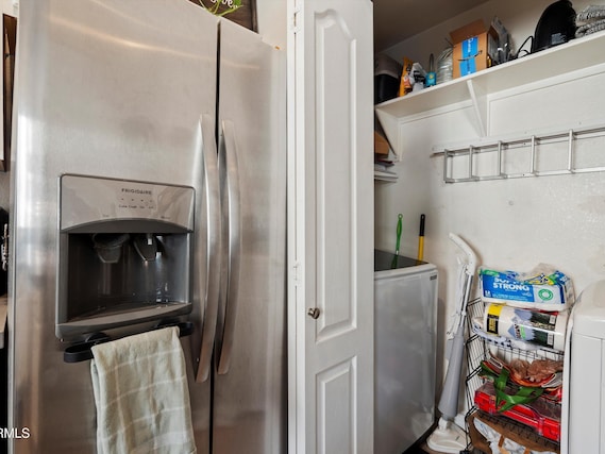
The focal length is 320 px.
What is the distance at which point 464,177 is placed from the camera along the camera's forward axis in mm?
1897

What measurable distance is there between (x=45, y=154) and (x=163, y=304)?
0.43 metres

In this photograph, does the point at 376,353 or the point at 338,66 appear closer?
the point at 338,66

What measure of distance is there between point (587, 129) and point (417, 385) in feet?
4.74

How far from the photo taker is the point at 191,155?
2.87 ft

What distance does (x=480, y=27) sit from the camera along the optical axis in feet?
5.15

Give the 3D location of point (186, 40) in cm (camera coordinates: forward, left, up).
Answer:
(87, 32, 51)

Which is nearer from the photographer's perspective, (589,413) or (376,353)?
(589,413)

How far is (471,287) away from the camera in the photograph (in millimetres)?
1823

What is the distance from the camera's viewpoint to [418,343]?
5.47 feet

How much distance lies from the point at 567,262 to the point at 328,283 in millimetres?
1259

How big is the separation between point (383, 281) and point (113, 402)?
108cm

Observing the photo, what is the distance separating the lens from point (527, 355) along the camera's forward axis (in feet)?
5.29

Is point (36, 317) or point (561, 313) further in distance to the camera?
point (561, 313)

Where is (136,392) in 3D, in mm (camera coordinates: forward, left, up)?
(729, 382, -382)

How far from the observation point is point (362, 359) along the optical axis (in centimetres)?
128

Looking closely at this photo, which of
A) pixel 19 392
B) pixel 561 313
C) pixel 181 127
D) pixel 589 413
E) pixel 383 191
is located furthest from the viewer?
pixel 383 191

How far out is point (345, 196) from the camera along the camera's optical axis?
122 cm

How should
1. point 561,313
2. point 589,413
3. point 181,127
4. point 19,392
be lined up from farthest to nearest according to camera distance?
1. point 561,313
2. point 589,413
3. point 181,127
4. point 19,392

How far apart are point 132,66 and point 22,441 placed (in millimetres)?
845

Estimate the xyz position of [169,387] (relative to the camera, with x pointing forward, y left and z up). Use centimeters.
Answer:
(77, 32, -39)

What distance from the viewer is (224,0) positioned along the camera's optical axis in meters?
1.26

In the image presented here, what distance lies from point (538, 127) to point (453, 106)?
45 cm
